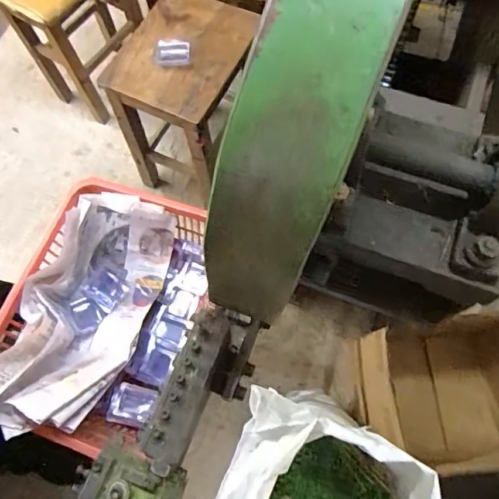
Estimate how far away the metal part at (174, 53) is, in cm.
99.4
